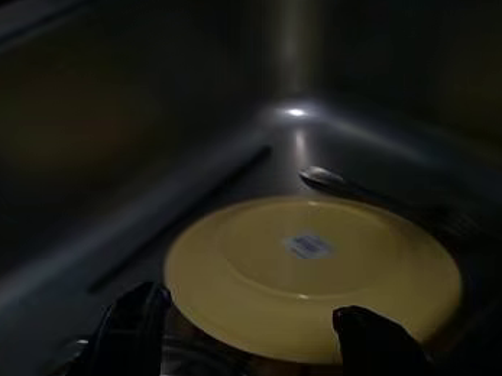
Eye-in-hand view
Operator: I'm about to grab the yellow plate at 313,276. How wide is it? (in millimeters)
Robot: about 202 mm
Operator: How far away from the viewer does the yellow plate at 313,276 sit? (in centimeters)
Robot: about 40.1 cm
